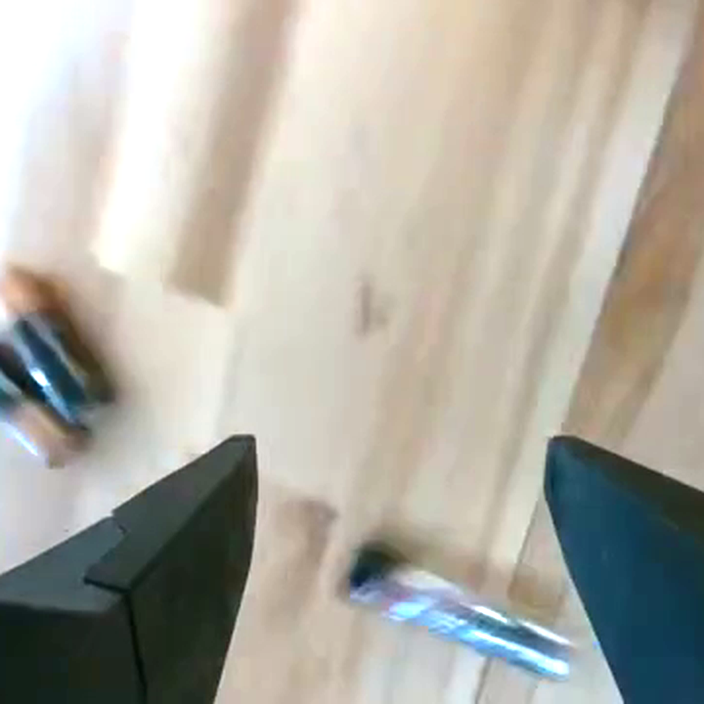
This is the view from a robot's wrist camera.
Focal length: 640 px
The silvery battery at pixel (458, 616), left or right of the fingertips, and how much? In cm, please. Should be 1.4 cm right.
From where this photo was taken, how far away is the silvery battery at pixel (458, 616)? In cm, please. That's 14.9 cm.
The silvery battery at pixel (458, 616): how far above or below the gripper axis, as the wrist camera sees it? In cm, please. That's 5.3 cm down, gripper frame.
